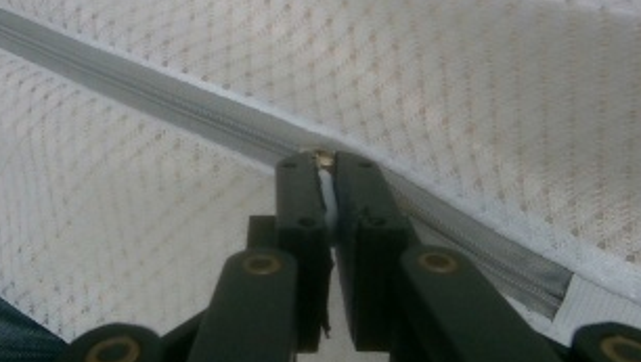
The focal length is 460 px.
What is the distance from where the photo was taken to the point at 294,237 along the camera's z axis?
0.078 m

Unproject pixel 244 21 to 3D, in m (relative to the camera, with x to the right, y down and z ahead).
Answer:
(-0.027, -0.056, 0.156)

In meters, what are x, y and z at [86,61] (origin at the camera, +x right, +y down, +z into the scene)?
(-0.092, -0.047, 0.170)

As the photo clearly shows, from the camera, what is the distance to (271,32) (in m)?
0.152

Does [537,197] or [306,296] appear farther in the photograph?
[537,197]

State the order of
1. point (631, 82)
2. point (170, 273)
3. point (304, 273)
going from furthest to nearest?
1. point (170, 273)
2. point (631, 82)
3. point (304, 273)

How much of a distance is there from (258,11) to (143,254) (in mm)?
97

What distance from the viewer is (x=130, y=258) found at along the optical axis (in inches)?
6.51

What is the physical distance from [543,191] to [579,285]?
0.023 meters

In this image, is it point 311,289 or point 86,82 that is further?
point 86,82

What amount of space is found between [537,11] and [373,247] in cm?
7.9

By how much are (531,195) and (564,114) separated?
22mm

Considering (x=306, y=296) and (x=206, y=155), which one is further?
(x=206, y=155)

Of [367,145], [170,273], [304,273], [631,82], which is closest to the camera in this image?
[304,273]

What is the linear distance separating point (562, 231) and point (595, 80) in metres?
0.037

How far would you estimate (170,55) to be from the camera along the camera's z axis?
0.530 feet

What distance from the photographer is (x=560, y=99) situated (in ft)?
0.381

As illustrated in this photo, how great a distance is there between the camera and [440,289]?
2.63 inches

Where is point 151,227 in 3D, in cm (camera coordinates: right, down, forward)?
(-6.2, 1.7, 16.3)

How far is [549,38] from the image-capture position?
0.115 metres

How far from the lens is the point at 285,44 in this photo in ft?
0.491

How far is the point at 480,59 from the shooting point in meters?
0.124
